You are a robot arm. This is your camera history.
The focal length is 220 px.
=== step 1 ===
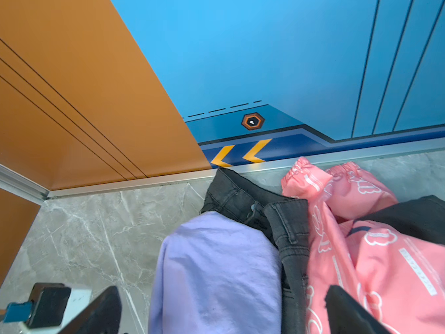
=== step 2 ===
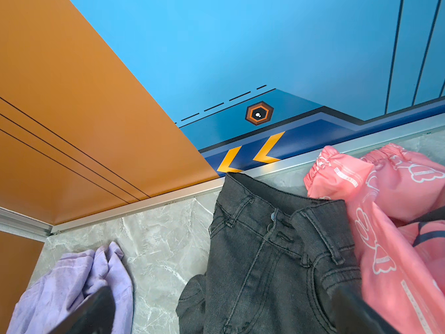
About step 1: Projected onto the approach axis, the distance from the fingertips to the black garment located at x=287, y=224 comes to 7.4 inches.
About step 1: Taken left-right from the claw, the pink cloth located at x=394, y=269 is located 6.8 inches right.
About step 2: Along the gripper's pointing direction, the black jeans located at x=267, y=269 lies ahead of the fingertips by 6.1 inches.
